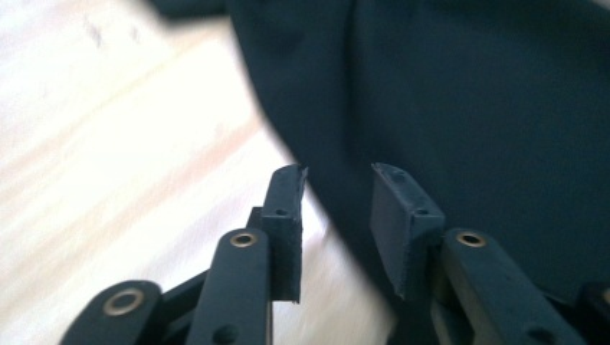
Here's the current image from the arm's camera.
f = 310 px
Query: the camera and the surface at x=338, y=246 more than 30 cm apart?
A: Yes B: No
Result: B: No
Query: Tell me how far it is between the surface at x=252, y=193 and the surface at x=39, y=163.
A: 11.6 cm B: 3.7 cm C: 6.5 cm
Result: A: 11.6 cm
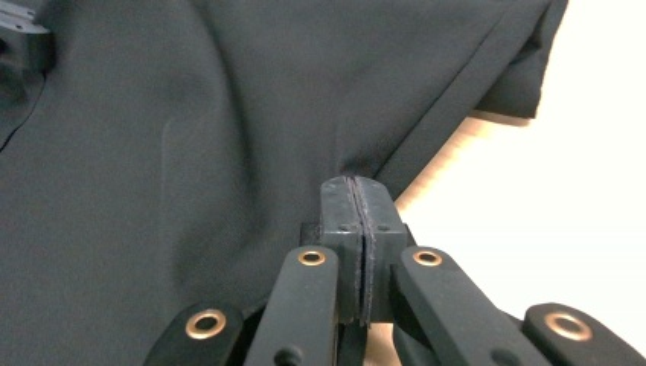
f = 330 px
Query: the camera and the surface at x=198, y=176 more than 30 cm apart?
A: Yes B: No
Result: B: No
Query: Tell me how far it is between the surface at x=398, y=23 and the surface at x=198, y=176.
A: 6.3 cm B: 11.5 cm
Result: B: 11.5 cm
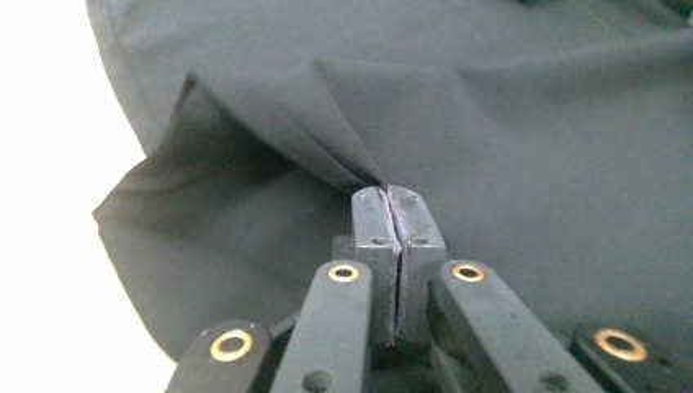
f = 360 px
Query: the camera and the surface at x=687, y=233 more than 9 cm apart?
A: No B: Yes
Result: B: Yes
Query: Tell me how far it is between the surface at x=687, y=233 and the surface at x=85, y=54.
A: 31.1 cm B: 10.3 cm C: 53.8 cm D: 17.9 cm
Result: A: 31.1 cm
